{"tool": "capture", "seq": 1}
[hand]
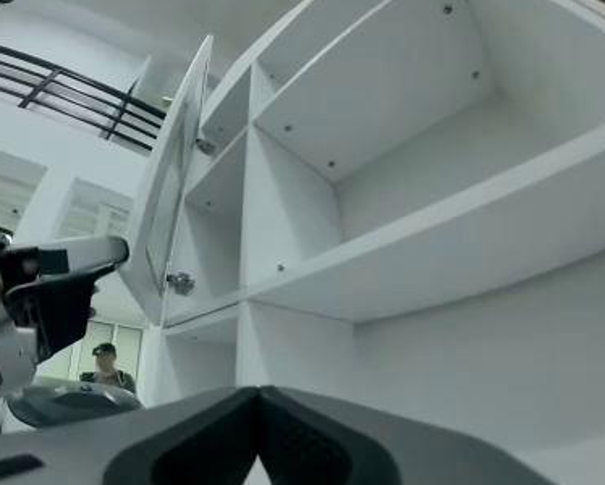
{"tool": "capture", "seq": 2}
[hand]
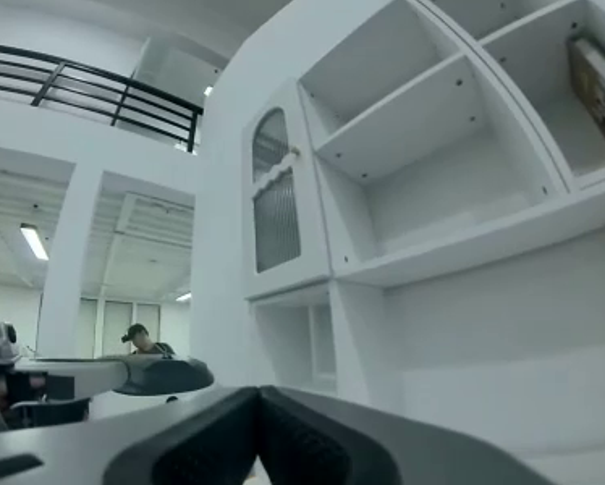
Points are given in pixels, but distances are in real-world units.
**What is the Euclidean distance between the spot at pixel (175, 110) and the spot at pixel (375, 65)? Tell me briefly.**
2.462 m or so.

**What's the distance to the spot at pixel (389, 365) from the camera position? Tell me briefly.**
0.552 m from the camera.

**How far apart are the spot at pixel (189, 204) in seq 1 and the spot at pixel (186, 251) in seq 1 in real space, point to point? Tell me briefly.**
Estimated: 0.133 m.

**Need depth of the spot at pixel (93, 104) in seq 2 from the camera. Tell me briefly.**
Approximately 1.687 m.

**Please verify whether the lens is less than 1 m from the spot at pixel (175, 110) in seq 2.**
no

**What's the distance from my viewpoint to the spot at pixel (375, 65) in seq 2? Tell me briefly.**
It's roughly 0.695 m from the lens.

